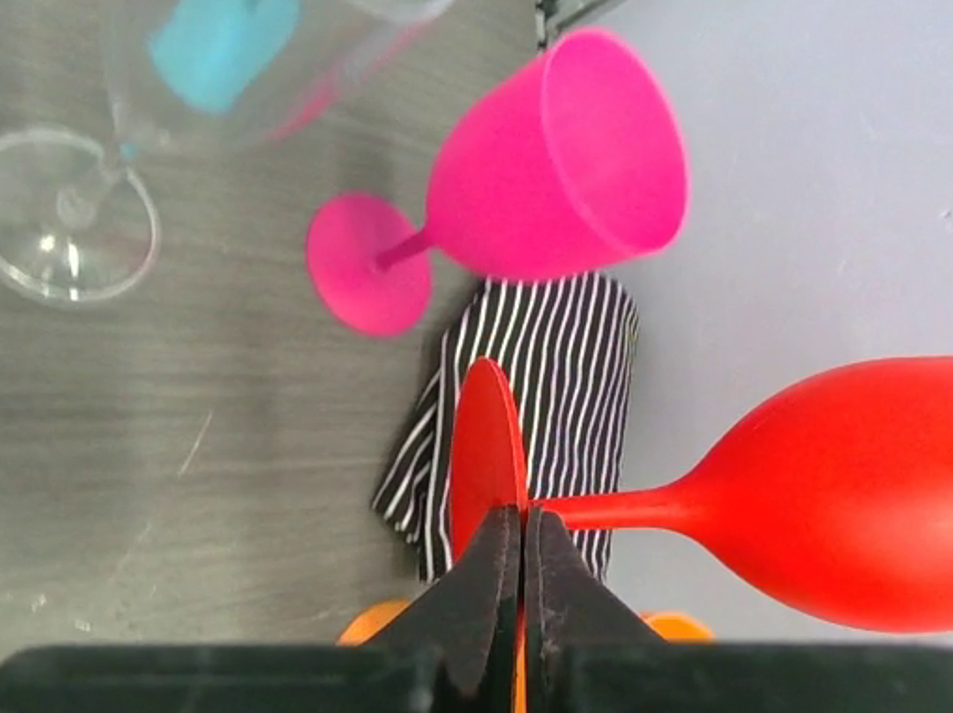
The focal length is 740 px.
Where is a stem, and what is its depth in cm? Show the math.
Position in the image: (79, 203)
Endpoints: (61, 221), (125, 158)
Apparent size = sqrt((125 - 61)^2 + (221 - 158)^2) = 90 px
True size ≈ 3.7 cm
Depth = focal length * true size / apparent size = 740 * 3.7 / 90 = 30.4 cm
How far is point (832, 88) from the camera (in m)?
0.416
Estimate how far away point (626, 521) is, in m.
0.180
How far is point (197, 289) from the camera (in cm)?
31.5
